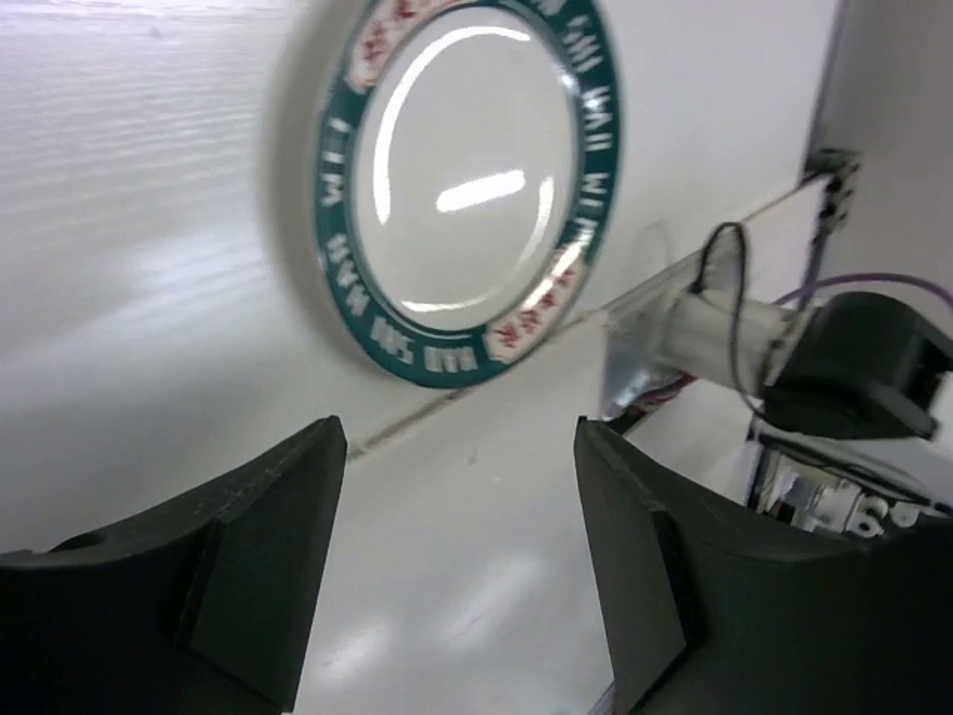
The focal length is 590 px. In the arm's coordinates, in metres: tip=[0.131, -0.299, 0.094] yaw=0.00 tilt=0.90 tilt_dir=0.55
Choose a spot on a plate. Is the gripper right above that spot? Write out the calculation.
Plate: pixel (471, 130)
Spot straight below the gripper: (274, 338)
Gap right in the image: about 0.094 m
Gap up in the image: about 0.062 m
Image right, in the arm's axes = (cos(yaw), sin(yaw)) = (cos(0.00), sin(0.00)) = (1.000, 0.000)
Image up, in the arm's axes = (-sin(yaw), cos(yaw)) = (0.000, 1.000)
Move = gap right * image right + gap up * image up = 0.094 * (1.000, 0.000) + 0.062 * (0.000, 1.000) = (0.094, 0.062) m
Target = tip + move = (0.131, -0.299) + (0.094, 0.062) = (0.225, -0.237) m
Distance to move = sqrt(0.094^2 + 0.062^2) = 0.113 m
Lined up (within 0.02 m)? 0.113 >= 0.02, so no
